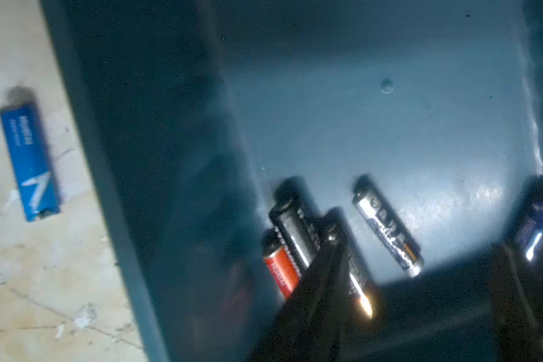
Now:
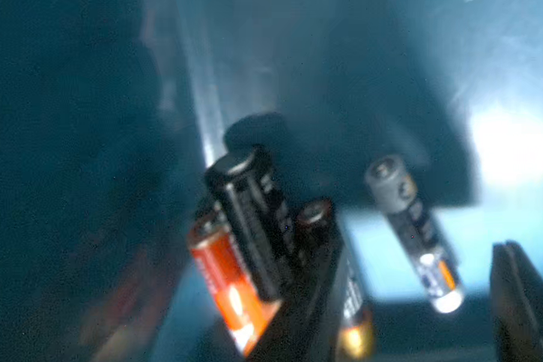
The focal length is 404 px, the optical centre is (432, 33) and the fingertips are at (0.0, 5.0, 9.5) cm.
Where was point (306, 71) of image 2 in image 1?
[308, 146]
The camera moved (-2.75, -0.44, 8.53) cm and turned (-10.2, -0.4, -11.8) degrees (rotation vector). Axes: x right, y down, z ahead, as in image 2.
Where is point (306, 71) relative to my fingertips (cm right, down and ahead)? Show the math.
Match in image 1: (308, 146)
Lens distortion: small, but non-square pixels can throw off triangulation
Depth by eye ≈ 9.1 cm
Right of the camera = (x - centre x) × depth / focal length = (306 - 432) × 9.1 / 404 = -2.8 cm
Down from the camera = (y - centre y) × depth / focal length = (71 - 33) × 9.1 / 404 = 0.9 cm
From the fingertips = (right, down, depth) - fingertips = (-2.8, 0.9, 9.1) - (0.0, 5.0, 9.5) = (-2.8, -4.1, -0.4) cm
Between the fingers? no
